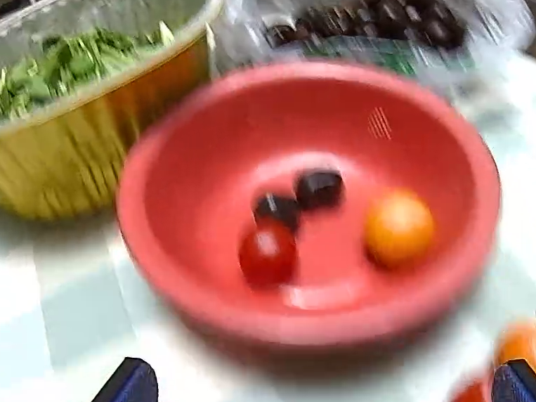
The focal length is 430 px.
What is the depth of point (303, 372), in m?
0.206
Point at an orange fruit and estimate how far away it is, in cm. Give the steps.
Position in the image: (400, 222)
Edge pixels: (366, 250), (428, 208)
Size in pixels = √((428 - 366)² + (250 - 208)²) = 75 px
True size ≈ 4.0 cm
Distance from the camera = focal length × true size / size in pixels = 430 × 4.0 / 75 = 22.9 cm
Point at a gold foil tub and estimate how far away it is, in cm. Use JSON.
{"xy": [53, 161], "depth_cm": 21.6}
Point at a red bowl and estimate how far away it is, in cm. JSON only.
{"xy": [240, 140], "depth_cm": 27.5}
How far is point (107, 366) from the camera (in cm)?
20.2
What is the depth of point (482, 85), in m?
0.377
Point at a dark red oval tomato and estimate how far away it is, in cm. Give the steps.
Position in the image: (268, 251)
Edge pixels: (267, 220), (267, 286)
Size in pixels = 286 - 220 = 66 px
True size ≈ 3.4 cm
Distance from the camera = focal length × true size / size in pixels = 430 × 3.4 / 66 = 22.2 cm
